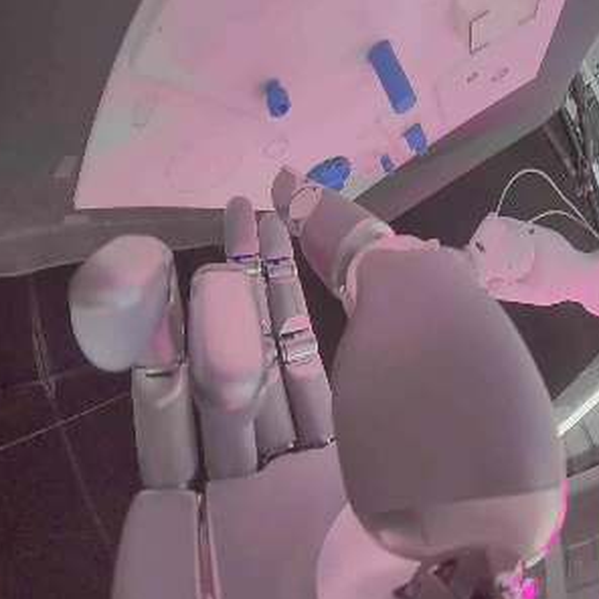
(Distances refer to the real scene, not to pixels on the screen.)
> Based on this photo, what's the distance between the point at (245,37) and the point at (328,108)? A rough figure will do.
Just about 101 millimeters.
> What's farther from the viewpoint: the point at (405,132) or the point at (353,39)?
The point at (405,132) is further.
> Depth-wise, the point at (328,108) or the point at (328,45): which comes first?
It looks like the point at (328,45) is nearer.
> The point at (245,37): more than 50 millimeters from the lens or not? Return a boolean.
true
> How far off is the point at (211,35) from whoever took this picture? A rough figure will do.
106 millimeters.
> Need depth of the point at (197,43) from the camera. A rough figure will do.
I'd estimate 107 millimeters.
